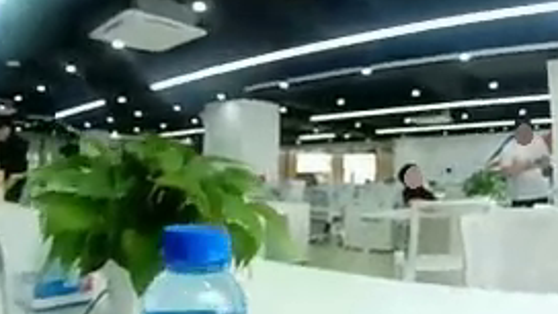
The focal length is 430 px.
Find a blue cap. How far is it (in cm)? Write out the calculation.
Pixel: (191, 247)
Edge pixels: (163, 247), (230, 247)
Apparent size = 230 - 163 = 67 px
Real size ≈ 3.8 cm
Distance = focal length · real size / apparent size = 430 · 3.8 / 67 = 24.4 cm
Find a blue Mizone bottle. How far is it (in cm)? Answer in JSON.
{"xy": [195, 304], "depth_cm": 22.4}
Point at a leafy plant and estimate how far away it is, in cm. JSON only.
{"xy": [109, 198], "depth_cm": 51.6}
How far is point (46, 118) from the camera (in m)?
5.289
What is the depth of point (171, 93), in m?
5.429
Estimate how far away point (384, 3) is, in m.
3.831
